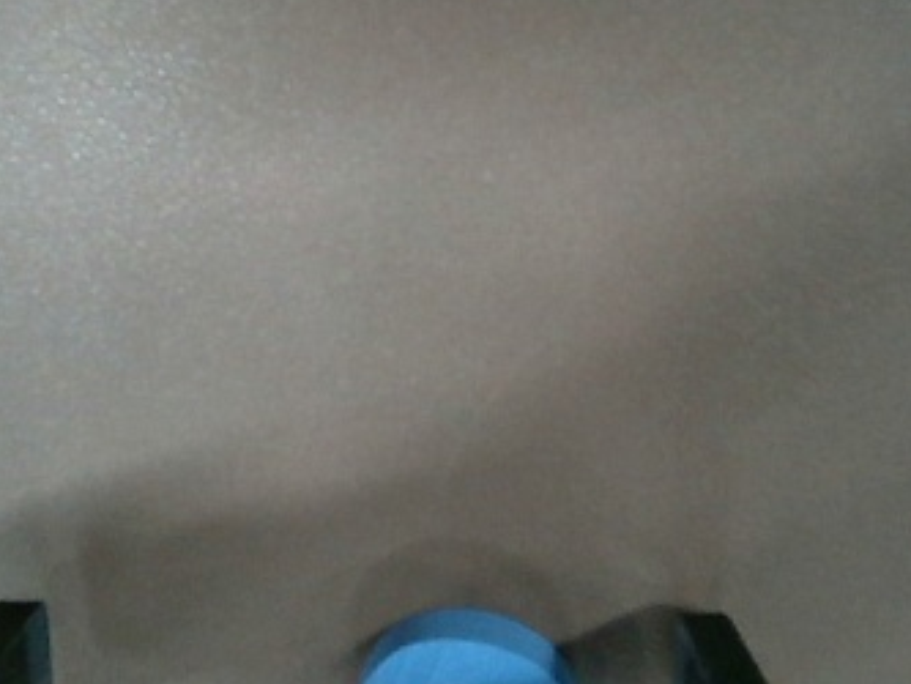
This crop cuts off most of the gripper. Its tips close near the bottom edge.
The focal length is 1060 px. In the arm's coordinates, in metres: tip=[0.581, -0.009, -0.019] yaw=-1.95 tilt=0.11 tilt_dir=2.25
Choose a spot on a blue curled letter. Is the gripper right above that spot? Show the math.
Blue curled letter: pixel (450, 660)
Going straight down, the gripper lands at: (363, 661)
Error right in the image ~ 0.014 m
Error up in the image ~ 0.012 m
Image right, in the arm's axes = (cos(yaw), sin(yaw)) = (cos(-1.95), sin(-1.95)) = (-0.370, -0.929)
Image up, in the arm's axes = (-sin(yaw), cos(yaw)) = (0.929, -0.370)
Move = error right * image right + error up * image up = 0.014 * (-0.370, -0.929) + 0.012 * (0.929, -0.370) = (0.006, -0.017) m
Goal = tip + move = (0.581, -0.009) + (0.006, -0.017) = (0.587, -0.026) m
Distance to move = sqrt(0.006**2 + (-0.017)**2) = 0.018 m
Lined up (within 0.02 m)? 0.018 < 0.02, so yes
